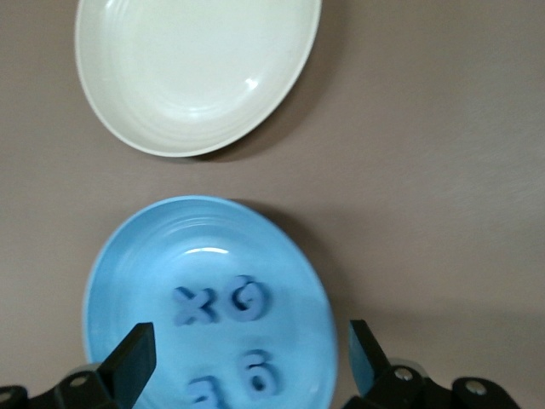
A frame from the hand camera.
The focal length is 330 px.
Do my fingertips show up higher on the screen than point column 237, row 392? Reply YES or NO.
YES
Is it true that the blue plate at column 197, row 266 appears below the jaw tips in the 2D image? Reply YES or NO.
NO
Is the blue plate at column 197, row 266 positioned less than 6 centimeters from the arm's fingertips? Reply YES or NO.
NO
